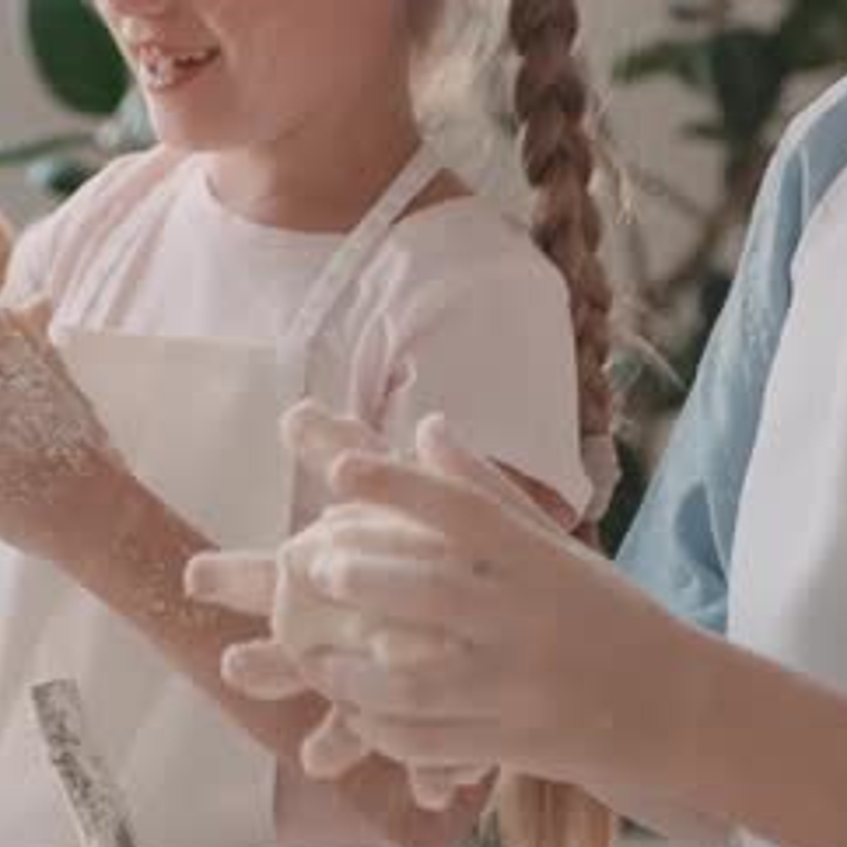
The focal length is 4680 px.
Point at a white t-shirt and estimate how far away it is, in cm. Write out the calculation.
Pixel: (365, 355)
Opposite edges: (106, 173), (582, 502)
Apparent size = √((582 − 106)² + (502 − 173)²) = 579 px
Real size ≈ 24.7 cm
Depth = focal length × real size ÷ apparent size = 4680 × 24.7 ÷ 579 = 199.6 cm
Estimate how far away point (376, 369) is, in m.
1.994
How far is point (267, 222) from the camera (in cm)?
205.5
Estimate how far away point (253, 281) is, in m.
2.047
